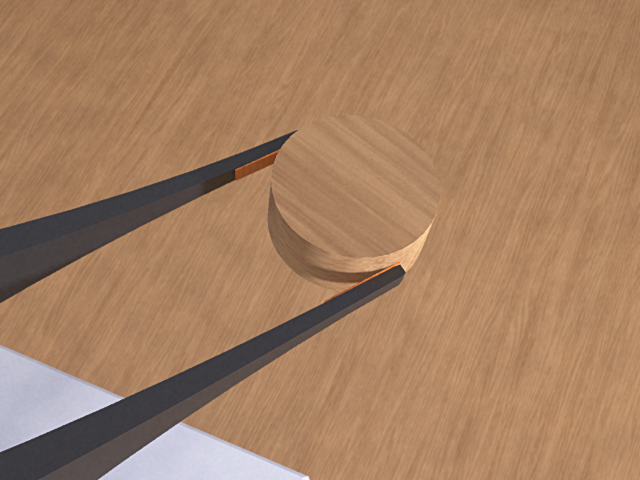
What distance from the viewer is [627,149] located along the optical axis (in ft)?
4.73

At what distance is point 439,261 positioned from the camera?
1372 mm

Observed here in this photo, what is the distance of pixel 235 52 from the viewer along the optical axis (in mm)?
1608

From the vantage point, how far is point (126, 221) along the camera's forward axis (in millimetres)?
253

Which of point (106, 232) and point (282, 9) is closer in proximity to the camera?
point (106, 232)

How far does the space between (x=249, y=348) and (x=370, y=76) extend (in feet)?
4.47

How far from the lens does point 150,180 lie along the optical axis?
1.49 metres

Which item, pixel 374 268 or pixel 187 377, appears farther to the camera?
pixel 374 268

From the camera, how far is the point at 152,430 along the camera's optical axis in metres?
0.23

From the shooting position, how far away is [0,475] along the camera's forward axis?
202mm

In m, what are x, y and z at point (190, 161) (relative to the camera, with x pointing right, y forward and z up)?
(-0.211, 1.500, 0.128)

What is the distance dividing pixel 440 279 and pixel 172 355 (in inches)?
16.03

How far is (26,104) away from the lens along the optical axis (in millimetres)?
1589

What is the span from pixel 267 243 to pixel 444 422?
384mm

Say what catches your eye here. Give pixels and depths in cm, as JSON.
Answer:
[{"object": "cylinder", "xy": [350, 200], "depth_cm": 25.3}]

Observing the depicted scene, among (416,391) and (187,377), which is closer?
(187,377)

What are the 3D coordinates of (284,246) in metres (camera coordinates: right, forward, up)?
(-0.010, 0.258, -0.002)
